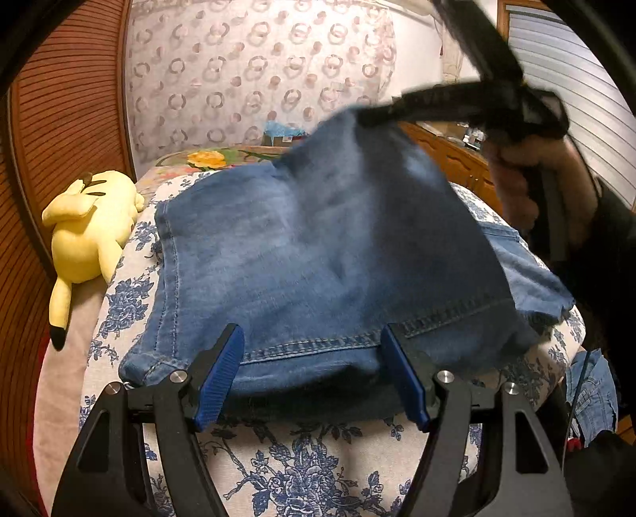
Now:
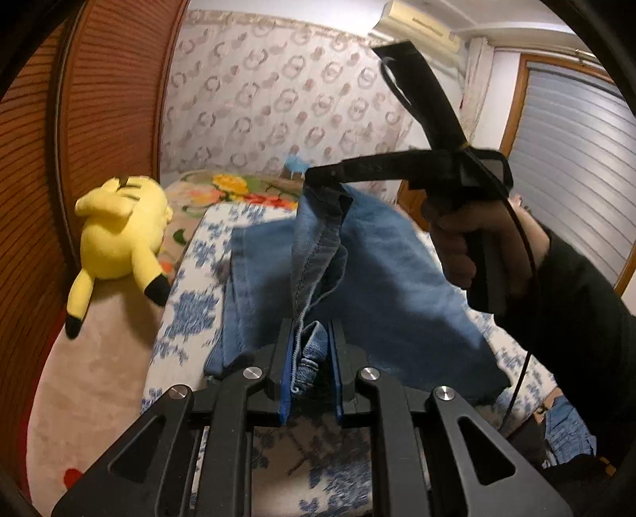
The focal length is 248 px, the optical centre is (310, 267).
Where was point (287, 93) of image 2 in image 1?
[255, 61]
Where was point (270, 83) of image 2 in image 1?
[237, 54]
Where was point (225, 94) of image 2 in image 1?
[192, 74]
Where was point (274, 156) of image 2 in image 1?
[252, 125]
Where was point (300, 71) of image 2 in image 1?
[265, 37]
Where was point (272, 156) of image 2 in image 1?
[250, 125]
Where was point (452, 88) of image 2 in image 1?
[431, 35]
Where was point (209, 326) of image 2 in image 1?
[141, 316]
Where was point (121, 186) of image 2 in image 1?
[86, 185]
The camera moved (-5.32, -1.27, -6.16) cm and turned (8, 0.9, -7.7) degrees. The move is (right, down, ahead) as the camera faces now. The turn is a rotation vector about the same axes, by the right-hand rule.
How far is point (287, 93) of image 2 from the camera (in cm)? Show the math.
Same point in image 1: (255, 61)
Lens distortion: too large to triangulate
Depth ≈ 164.4 cm
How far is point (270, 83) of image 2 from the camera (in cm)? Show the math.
Same point in image 1: (237, 54)
Lens distortion: too large to triangulate
Depth ≈ 156.9 cm
